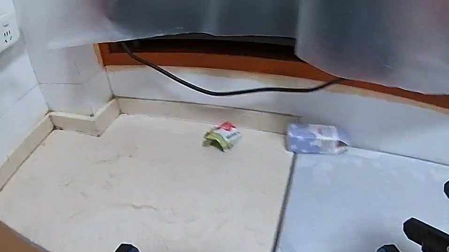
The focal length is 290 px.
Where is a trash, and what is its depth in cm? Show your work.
Pixel: (306, 138)
Edge pixels: (317, 124), (317, 153)
Size in pixels = 153 - 124 = 29 px
Actual size: about 4.8 cm
Distance = focal length * actual size / size in pixels = 290 * 4.8 / 29 = 48.0 cm
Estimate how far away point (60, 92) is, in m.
0.481
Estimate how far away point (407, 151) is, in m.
0.471
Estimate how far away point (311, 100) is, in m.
0.461
